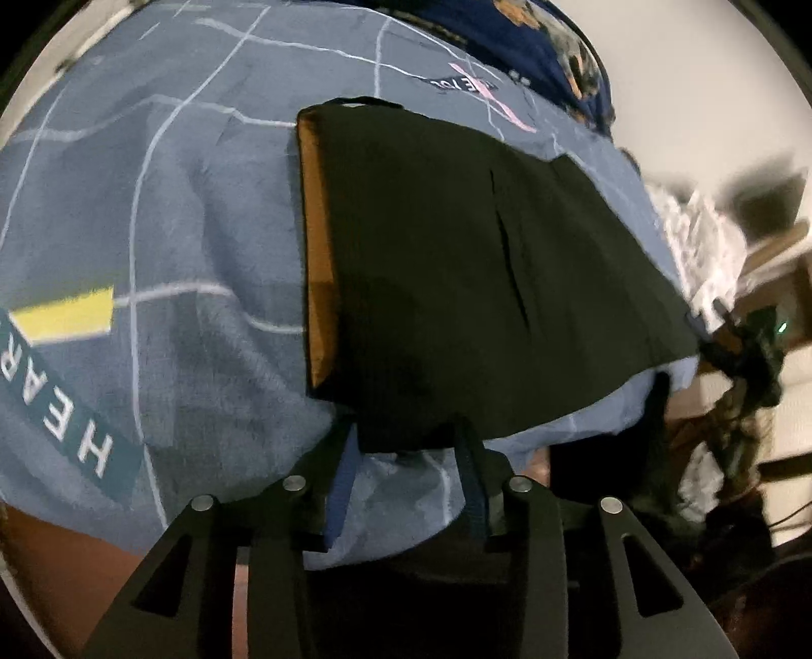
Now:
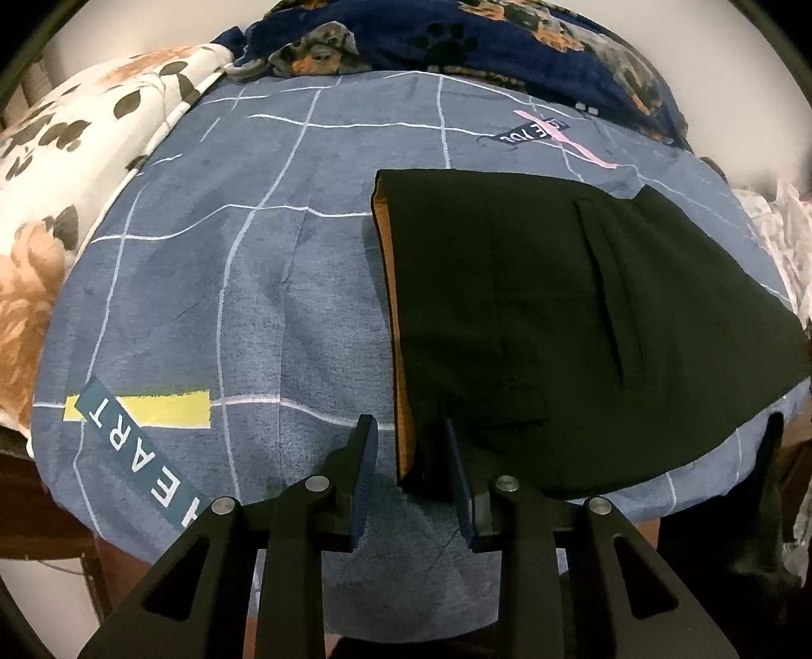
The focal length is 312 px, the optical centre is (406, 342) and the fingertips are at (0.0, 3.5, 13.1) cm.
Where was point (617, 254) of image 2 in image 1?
[528, 210]
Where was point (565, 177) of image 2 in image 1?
[485, 130]
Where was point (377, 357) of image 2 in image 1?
[288, 258]
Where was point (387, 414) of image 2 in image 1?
[295, 316]
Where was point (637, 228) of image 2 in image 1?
[549, 191]
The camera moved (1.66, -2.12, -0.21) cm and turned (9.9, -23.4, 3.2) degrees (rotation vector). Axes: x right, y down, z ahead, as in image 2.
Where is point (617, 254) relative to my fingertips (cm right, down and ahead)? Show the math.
Same point in image 1: (528, 210)
Lens distortion: too large to triangulate
Depth: about 14.0 cm
Right of the camera: about 11.8 cm
Down from the camera: about -4.9 cm
From the fingertips = (right, down, depth) - fingertips = (11.8, -4.9, 14.0) - (0.0, 3.5, 13.1) = (11.8, -8.4, 0.9) cm
Between the fingers? no
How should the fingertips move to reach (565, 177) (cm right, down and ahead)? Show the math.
Same point in image 1: (485, 130)
Lens distortion: too large to triangulate
Depth: about 22.2 cm
Right of the camera: about 14.0 cm
Down from the camera: about -14.7 cm
From the fingertips = (right, down, depth) - fingertips = (14.0, -14.7, 22.2) - (0.0, 3.5, 13.1) = (14.0, -18.2, 9.1) cm
Between the fingers? no
